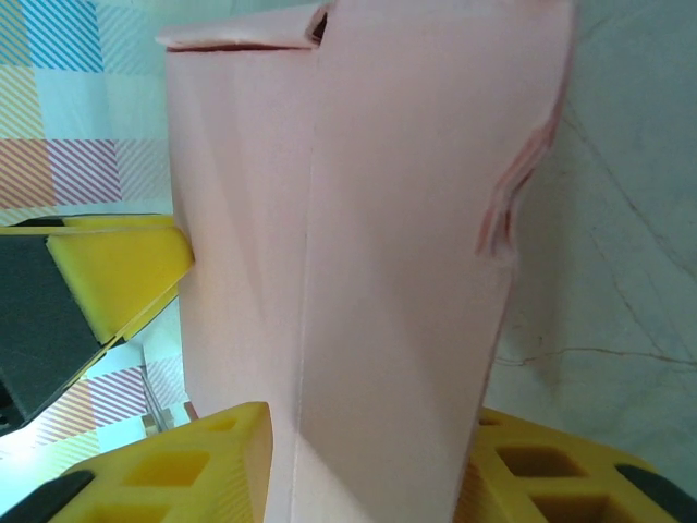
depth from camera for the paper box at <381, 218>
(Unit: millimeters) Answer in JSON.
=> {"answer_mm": 65}
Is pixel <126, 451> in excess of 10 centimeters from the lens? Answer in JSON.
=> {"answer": false}
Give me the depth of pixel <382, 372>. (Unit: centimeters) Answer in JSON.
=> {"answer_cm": 7.0}
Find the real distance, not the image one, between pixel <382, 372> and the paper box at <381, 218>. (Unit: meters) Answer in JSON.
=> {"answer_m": 0.025}
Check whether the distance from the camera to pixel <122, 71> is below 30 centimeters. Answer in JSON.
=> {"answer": false}
